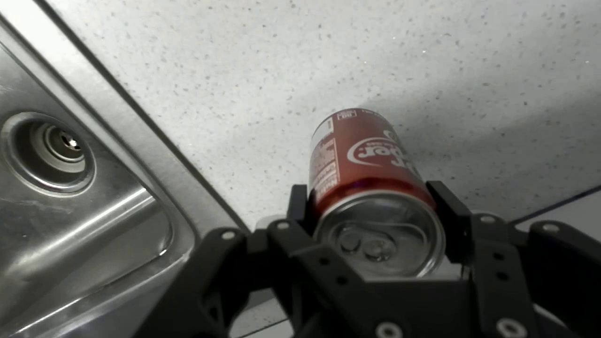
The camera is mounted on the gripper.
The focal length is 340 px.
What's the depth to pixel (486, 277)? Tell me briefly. It's roughly 84 mm from the lens.
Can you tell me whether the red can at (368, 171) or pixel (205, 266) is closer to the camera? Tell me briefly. It looks like pixel (205, 266) is nearer.
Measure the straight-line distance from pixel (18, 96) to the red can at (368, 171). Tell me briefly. My estimate is 432 mm.
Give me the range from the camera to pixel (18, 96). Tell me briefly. Its depth is about 386 mm.
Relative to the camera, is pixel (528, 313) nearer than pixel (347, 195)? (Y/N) Y
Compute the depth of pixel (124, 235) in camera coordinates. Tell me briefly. 428 mm or so.
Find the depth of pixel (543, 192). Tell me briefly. That's 277 mm.
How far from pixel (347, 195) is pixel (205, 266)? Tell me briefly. 62 mm
